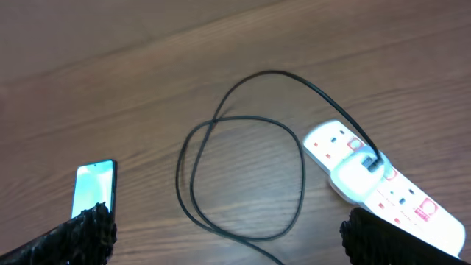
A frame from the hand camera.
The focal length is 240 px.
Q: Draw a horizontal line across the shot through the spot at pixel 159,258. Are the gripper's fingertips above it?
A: yes
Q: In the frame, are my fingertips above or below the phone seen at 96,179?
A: below
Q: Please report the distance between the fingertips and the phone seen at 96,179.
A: about 39 cm
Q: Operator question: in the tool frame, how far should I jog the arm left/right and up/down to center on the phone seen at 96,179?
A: 24 cm to the left, 17 cm down
